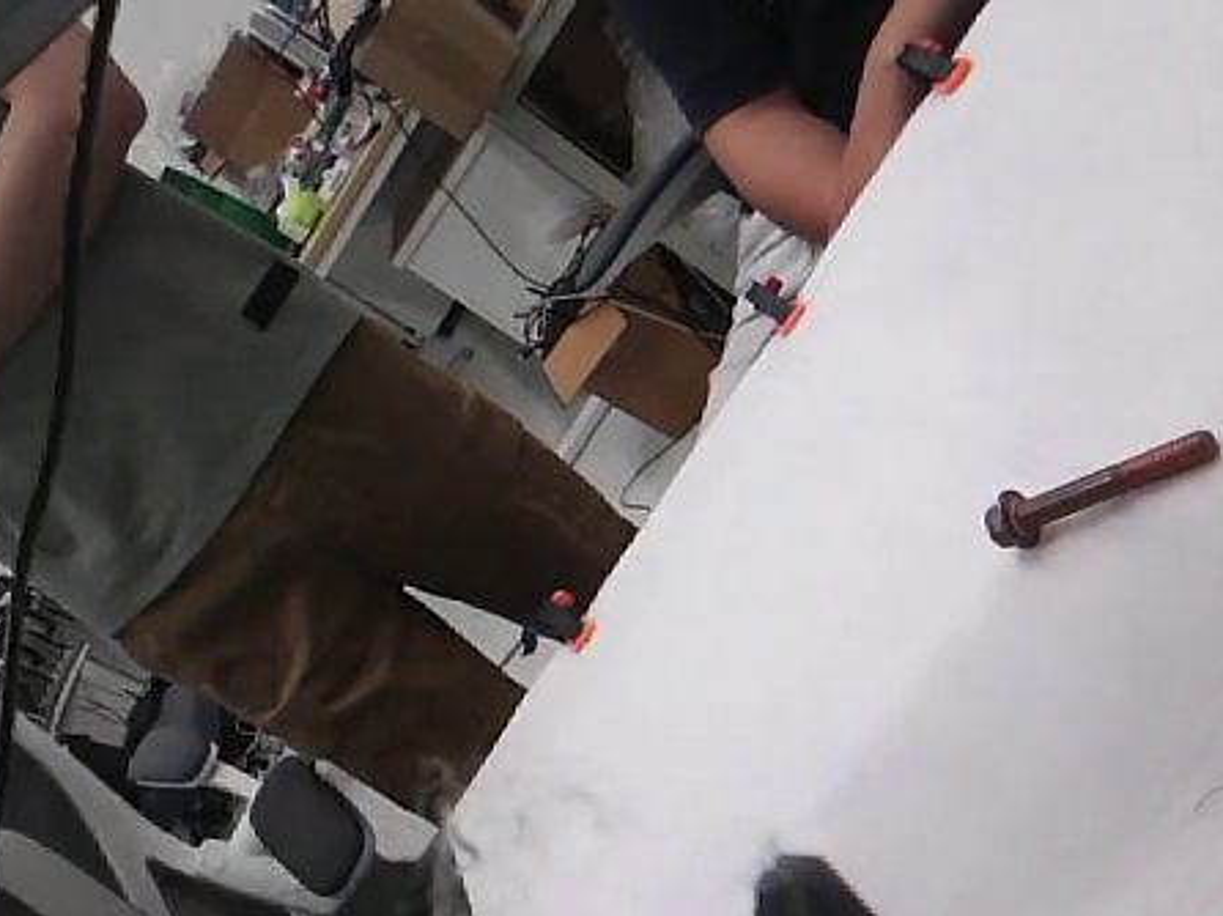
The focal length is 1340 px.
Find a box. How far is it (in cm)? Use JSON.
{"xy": [250, 111], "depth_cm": 285.0}
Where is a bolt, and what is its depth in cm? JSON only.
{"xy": [1018, 519], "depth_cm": 40.7}
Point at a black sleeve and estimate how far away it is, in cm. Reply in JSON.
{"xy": [714, 47], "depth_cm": 96.8}
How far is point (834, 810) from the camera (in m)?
0.431
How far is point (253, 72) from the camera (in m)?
2.829
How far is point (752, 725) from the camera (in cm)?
49.2
